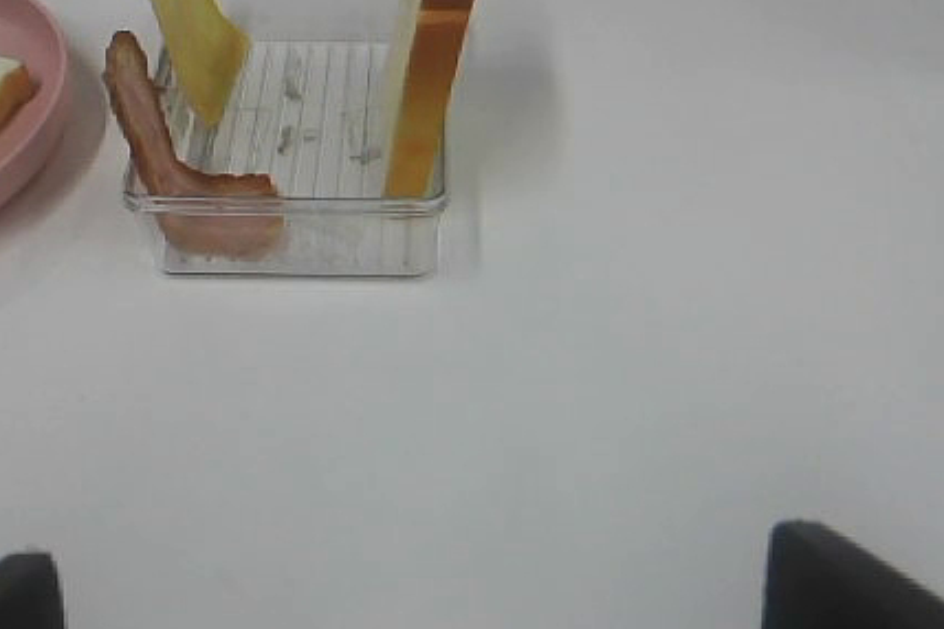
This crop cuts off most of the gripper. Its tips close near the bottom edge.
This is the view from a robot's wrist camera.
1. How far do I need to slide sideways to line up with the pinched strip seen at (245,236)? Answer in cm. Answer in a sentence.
The left/right displacement of the pinched strip seen at (245,236) relative to the tool tip is 5.7 centimeters to the left.
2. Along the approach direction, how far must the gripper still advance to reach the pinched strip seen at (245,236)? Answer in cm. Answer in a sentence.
Along where the gripper points, the separation between its tips and the pinched strip seen at (245,236) is 34.5 centimeters.
